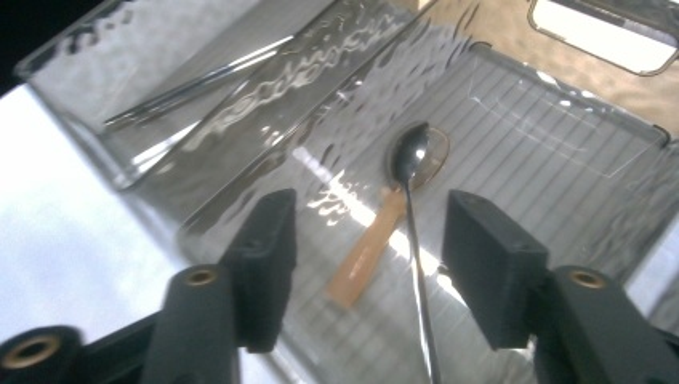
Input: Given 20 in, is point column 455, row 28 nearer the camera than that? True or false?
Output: True
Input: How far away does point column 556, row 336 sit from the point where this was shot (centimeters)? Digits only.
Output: 6.3
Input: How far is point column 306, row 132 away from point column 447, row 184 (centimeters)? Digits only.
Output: 10.4
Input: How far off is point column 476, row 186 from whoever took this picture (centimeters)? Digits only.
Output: 23.0
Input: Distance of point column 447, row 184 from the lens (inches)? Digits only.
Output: 9.2
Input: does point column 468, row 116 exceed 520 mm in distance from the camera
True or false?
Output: False
